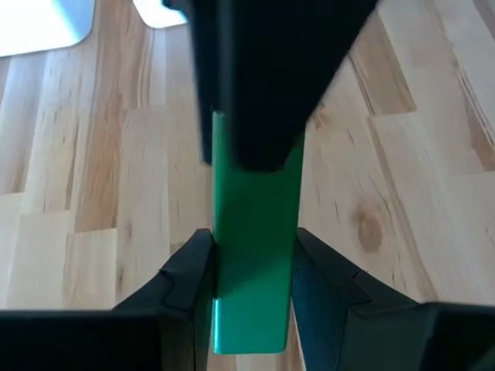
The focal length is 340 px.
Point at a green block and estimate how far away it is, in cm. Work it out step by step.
Position in the image: (256, 196)
Opposite edges: (213, 233), (295, 233)
Size in the image = 295 − 213 = 82 px
Physical size ≈ 2.3 cm
Depth = focal length × physical size / size in the image = 340 × 2.3 / 82 = 9.5 cm
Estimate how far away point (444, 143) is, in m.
0.268
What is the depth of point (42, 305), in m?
0.260
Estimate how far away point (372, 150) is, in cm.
27.4
